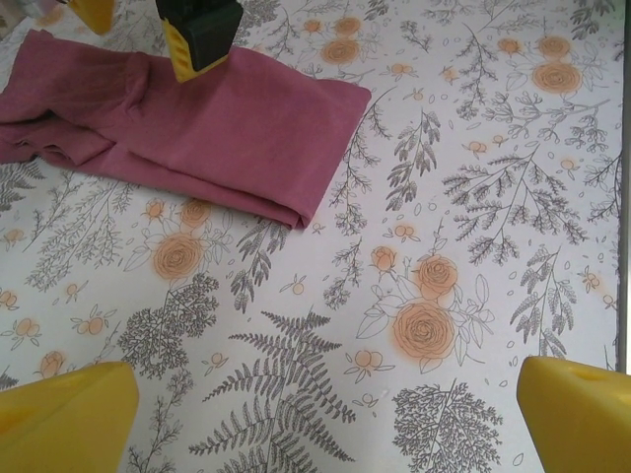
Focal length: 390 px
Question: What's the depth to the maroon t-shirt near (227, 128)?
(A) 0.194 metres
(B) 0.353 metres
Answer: B

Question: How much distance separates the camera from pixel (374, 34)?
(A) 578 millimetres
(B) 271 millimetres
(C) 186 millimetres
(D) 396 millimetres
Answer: D

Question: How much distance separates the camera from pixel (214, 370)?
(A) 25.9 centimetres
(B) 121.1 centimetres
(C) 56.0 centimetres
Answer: A

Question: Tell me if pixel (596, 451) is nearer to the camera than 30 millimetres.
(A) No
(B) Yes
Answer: A

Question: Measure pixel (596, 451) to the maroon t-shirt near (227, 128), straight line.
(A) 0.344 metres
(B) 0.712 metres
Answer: A

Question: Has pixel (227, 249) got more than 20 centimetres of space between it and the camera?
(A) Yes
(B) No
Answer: A

